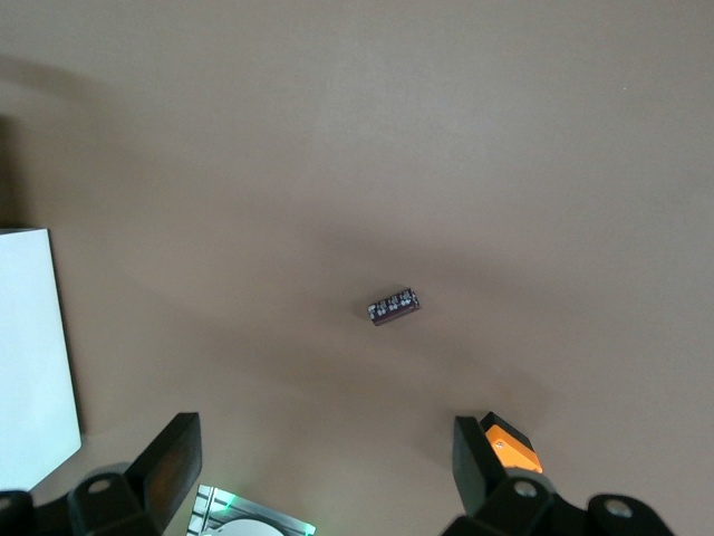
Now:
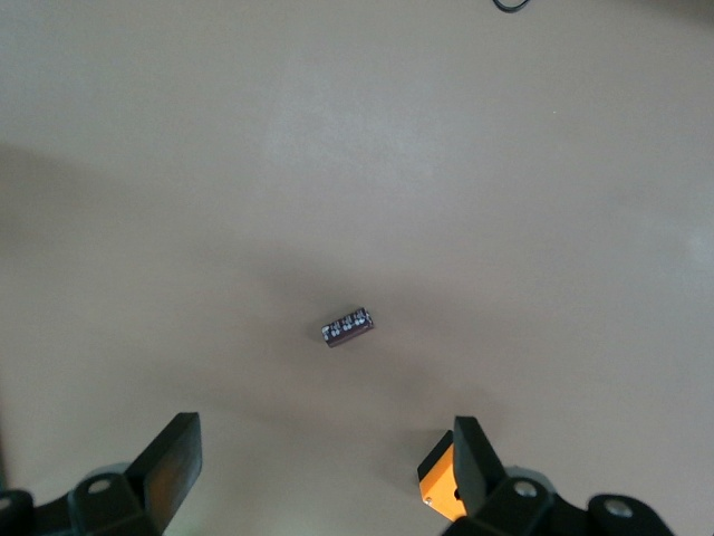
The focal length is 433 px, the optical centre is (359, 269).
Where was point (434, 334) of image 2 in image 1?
[480, 317]
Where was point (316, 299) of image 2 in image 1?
[363, 278]
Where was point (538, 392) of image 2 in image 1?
[585, 381]
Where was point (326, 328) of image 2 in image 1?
[372, 307]
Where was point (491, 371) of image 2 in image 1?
[537, 357]
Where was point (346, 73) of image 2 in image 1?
[401, 48]
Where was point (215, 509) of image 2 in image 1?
[264, 468]
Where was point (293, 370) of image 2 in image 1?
[339, 345]
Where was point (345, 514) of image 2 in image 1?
[384, 482]
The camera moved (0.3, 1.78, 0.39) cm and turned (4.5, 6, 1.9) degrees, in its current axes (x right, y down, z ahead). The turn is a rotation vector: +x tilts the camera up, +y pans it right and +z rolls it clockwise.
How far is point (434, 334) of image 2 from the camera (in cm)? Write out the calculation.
In image 1: (480, 317)
Lens distortion: small
Without the rotation = (480, 317) rotated by (-4.5, -6, -1.9) degrees = (435, 347)
Parallax in y = 347 − 334 = 13 px
Pixels from centre = 347 − 269 = 78 px
Depth = (focal length × move down − pixels from centre × move ahead) ÷ parallax = (433 × 1.78 − 78 × 0.39) ÷ 13 = (770.74 − 30.42) ÷ 13 = 740.32 ÷ 13 = 56.9 cm
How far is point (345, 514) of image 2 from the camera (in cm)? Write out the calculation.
In image 1: (384, 482)
Lens distortion: small
Without the rotation = (384, 482) rotated by (-4.5, -6, -1.9) degrees = (347, 525)
Parallax in y = 525 − 514 = 11 px
Pixels from centre = 525 − 269 = 256 px
Depth = (focal length × move down − pixels from centre × move ahead) ÷ parallax = (433 × 1.78 − 256 × 0.39) ÷ 11 = (770.74 − 99.84) ÷ 11 = 670.9 ÷ 11 = 61.0 cm
